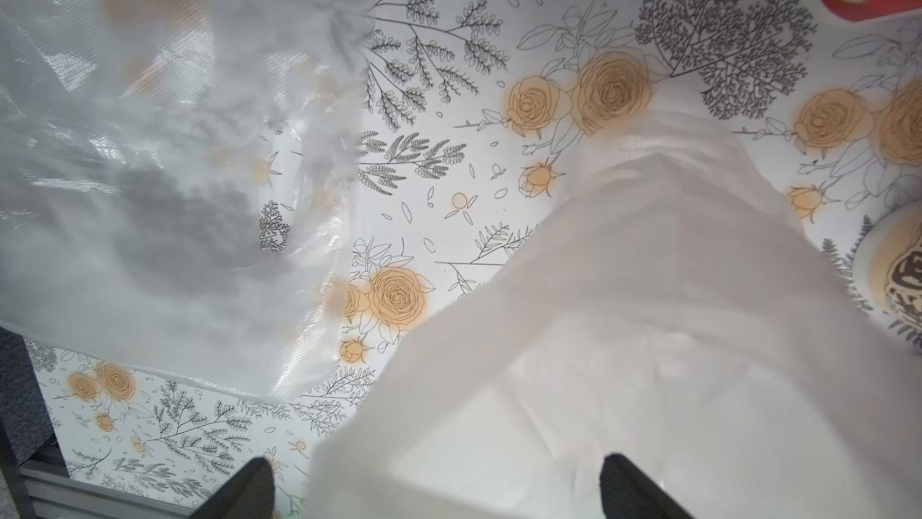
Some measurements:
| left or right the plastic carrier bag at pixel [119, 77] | Left |
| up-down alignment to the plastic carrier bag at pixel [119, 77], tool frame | 84mm up |
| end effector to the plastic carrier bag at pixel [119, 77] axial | 203mm |
